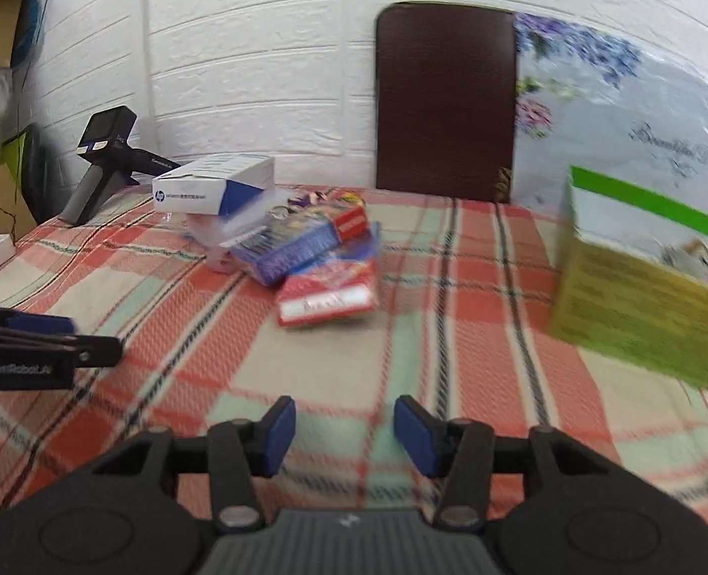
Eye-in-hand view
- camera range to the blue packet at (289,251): 9.3 inches
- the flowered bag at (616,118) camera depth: 13.2 inches
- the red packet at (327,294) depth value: 8.1 inches
